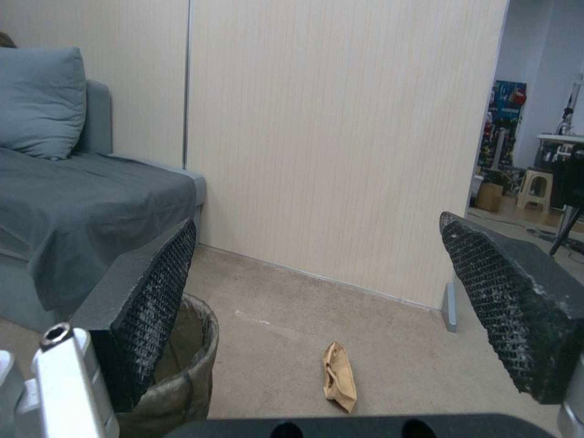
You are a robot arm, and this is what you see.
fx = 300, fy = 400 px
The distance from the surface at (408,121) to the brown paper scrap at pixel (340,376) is 76.3 cm.
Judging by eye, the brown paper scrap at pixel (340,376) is 83.2 cm from the camera.
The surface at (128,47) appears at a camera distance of 142.3 cm.
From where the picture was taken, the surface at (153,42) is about 138.5 cm away.
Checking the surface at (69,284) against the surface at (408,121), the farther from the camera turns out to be the surface at (408,121).
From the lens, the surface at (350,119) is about 121.6 cm away.
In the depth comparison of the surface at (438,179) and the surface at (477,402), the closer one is the surface at (477,402).
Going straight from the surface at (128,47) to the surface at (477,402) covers 178.6 cm.
